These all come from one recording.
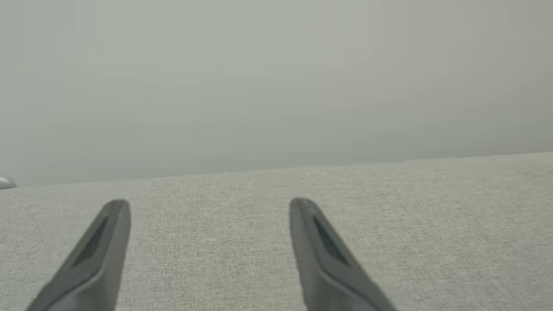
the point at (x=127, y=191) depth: 15.0 inches
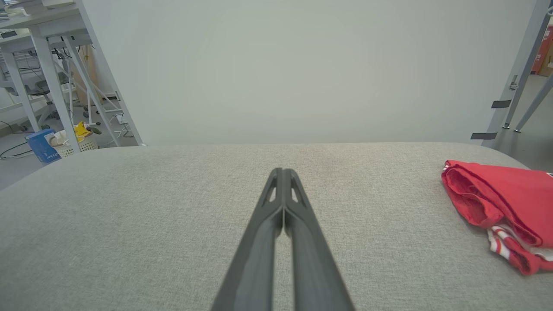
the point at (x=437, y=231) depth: 9.3 inches
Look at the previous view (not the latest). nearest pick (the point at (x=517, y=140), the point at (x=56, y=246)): The point at (x=56, y=246)
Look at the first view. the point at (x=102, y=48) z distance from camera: 21.6 inches
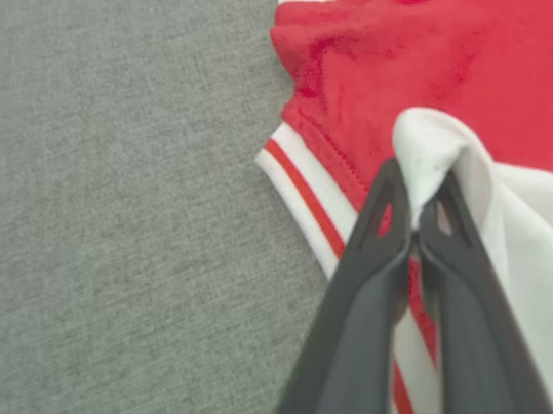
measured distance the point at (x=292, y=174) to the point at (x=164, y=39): 3.4 inches
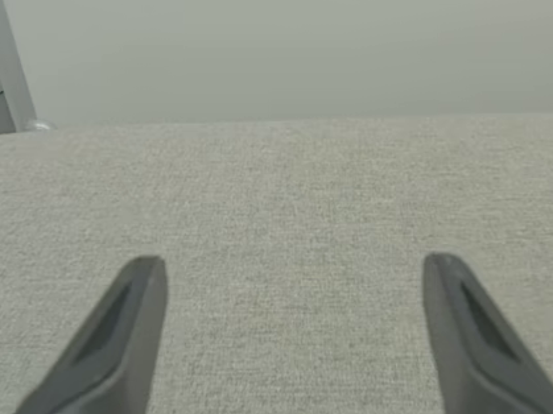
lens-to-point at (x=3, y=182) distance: 15.0 inches
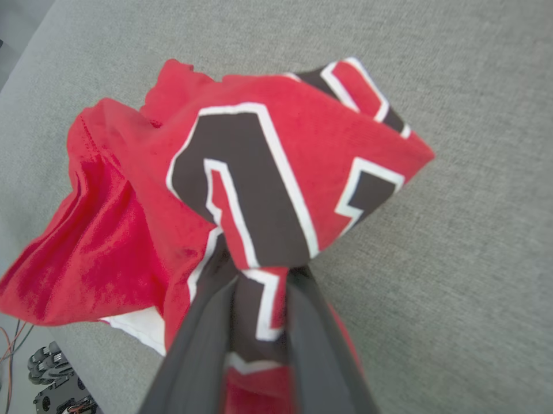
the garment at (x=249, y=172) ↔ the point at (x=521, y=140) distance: 5.0 inches
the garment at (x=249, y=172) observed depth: 2.8 inches
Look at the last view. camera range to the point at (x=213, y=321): 2.5 inches
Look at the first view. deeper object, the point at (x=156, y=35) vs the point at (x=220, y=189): The point at (x=156, y=35)
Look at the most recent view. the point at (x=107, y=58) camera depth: 10.5 inches
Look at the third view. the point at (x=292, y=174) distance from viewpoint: 5.8 inches
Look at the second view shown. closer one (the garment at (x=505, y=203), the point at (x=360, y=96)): The garment at (x=505, y=203)
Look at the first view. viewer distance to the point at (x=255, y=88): 24.2 inches
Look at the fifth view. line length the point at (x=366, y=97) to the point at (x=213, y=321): 2.6 inches
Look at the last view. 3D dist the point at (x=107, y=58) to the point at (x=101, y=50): 0.8 inches
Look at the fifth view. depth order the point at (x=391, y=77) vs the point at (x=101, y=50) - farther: The point at (x=101, y=50)
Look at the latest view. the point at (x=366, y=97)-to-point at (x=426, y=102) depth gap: 2.8 inches
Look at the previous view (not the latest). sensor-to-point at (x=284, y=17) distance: 24.8 inches
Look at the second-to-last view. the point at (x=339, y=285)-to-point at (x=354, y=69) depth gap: 14.9 inches
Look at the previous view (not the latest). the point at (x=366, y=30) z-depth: 24.7 inches
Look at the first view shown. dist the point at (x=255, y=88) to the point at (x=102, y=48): 9.1 inches
